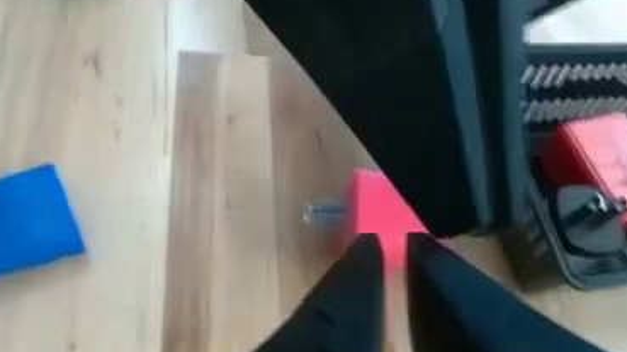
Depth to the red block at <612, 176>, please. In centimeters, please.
24.4 centimeters
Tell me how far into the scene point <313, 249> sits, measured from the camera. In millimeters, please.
236 millimeters
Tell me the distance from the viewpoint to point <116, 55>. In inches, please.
10.6 inches
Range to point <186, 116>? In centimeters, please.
25.9 centimeters
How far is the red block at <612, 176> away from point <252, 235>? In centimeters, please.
16.5 centimeters
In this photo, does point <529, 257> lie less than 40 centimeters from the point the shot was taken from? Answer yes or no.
Yes
